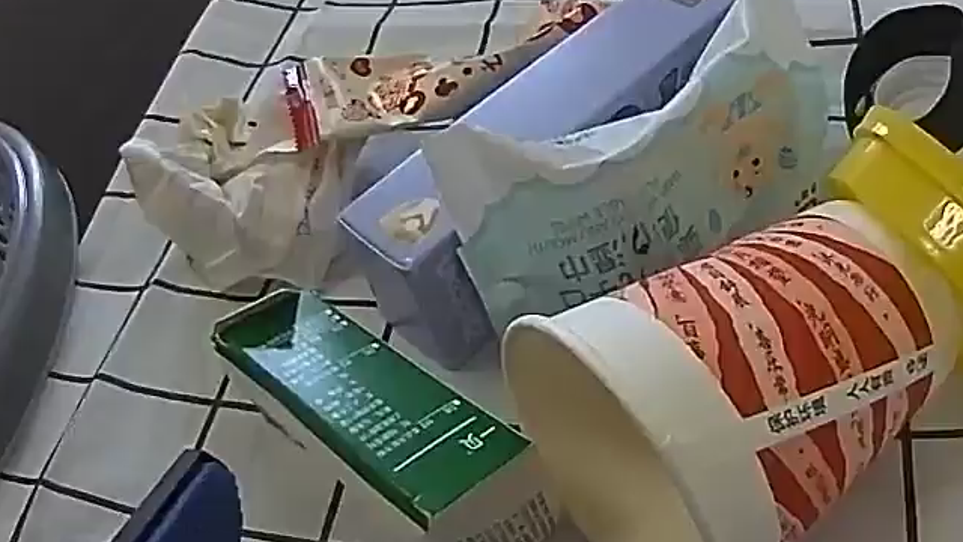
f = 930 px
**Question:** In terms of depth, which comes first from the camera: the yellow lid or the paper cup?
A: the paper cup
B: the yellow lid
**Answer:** A

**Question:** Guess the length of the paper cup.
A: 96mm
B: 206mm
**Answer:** A

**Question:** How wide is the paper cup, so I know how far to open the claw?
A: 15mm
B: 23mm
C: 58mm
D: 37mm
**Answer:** C

